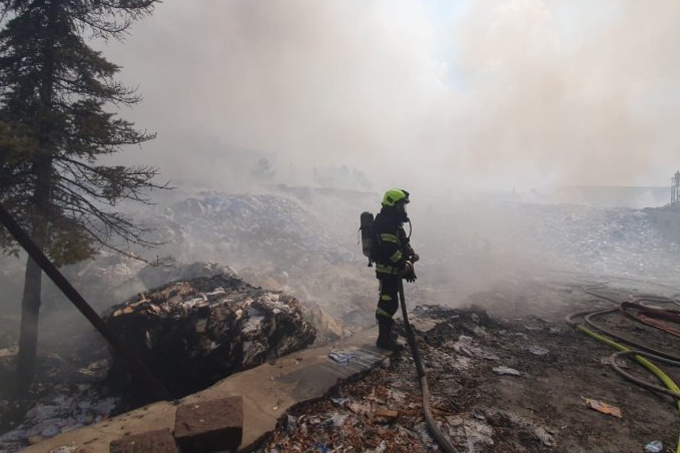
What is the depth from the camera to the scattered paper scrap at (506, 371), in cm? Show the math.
Edge pixels: (492, 370), (520, 372)
Actual span across the view ~ 29.8 cm
Apparent span = sqrt((520 - 492)**2 + (372 - 370)**2) = 28 px
Focal length ~ 360 px
Depth = focal length * actual span / apparent span = 360 * 29.8 / 28 = 383.1 cm
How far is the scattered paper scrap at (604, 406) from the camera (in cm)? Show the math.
Edge pixels: (583, 400), (622, 414)
Actual span across the view ~ 36.5 cm
Apparent span = sqrt((622 - 583)**2 + (414 - 400)**2) = 41 px
Depth = focal length * actual span / apparent span = 360 * 36.5 / 41 = 320.5 cm
